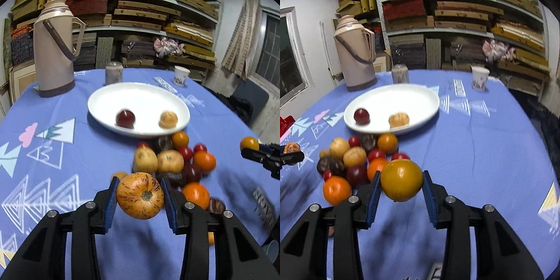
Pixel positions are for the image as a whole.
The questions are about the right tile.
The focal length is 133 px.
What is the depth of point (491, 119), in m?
0.29
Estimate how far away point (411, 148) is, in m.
0.26
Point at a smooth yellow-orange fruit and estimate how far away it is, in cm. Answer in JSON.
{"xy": [402, 183], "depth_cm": 9.6}
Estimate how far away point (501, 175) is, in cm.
17.7
